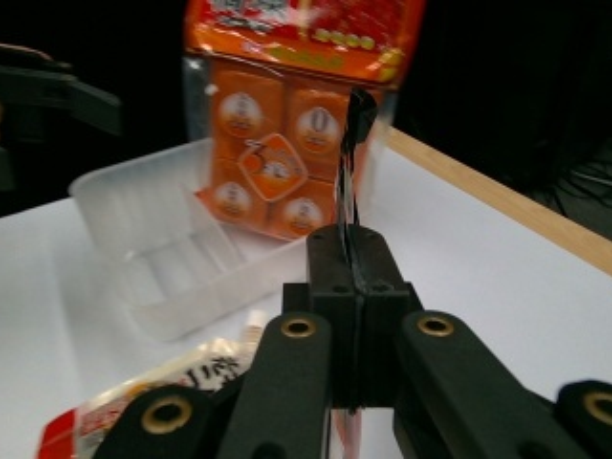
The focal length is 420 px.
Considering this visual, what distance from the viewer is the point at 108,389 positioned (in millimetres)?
293

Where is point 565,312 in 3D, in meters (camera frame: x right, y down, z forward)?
(0.207, 0.066, 0.329)

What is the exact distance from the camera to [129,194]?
14.85 inches

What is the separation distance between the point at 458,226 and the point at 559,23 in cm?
124.3

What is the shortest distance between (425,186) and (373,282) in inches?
16.73

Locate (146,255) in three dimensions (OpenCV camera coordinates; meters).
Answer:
(-0.156, 0.025, 0.404)

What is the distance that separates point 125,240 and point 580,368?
1.277 feet

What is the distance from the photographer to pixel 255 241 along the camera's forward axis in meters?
0.410

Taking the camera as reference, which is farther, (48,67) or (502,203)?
(502,203)

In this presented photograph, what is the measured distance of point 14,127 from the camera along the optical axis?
0.282m

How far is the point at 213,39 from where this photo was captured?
13.26 inches

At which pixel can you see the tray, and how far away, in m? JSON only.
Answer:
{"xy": [161, 249], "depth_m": 0.409}

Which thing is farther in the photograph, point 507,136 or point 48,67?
point 507,136

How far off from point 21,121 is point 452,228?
1.235 feet

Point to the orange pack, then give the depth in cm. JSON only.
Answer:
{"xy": [285, 134], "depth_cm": 35.1}

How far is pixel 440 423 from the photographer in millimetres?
57

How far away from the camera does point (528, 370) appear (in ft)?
0.955

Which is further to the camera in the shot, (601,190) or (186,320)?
(601,190)

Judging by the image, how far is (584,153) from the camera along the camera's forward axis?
1.683 m
